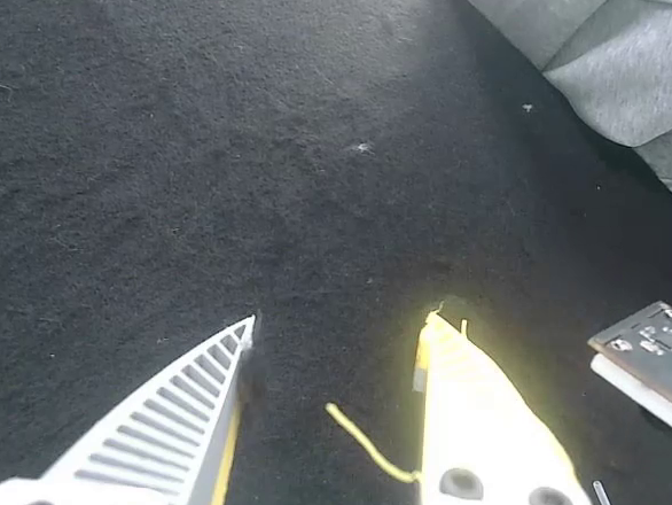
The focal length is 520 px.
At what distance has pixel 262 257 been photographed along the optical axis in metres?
0.232

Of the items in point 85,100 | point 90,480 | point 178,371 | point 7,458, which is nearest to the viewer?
point 90,480

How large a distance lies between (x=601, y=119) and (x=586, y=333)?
0.180 metres

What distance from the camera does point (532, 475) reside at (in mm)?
84

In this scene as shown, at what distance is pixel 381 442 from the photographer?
0.212 metres

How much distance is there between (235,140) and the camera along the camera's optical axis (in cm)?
25.9

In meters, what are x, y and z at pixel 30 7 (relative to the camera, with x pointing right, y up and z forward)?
(-0.151, 0.121, 0.250)

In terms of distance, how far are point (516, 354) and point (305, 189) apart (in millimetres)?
132

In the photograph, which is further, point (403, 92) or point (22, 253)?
point (403, 92)

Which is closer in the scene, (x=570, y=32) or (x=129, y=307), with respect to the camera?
(x=129, y=307)

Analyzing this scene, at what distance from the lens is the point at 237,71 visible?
28.2 cm

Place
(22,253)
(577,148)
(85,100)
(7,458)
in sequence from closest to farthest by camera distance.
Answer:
1. (7,458)
2. (22,253)
3. (85,100)
4. (577,148)

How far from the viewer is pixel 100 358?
187 millimetres

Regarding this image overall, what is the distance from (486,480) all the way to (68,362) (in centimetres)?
15.4

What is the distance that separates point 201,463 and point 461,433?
0.147 ft

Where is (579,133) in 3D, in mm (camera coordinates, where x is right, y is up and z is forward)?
(175, 85, 379)

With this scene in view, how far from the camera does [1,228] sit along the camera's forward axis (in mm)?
194

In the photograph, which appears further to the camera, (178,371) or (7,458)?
(7,458)

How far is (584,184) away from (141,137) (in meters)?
0.279

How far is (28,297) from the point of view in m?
0.187

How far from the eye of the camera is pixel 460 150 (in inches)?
12.64

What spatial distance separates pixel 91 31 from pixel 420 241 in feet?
0.652

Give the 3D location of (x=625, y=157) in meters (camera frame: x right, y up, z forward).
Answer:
(0.210, 0.069, 0.386)
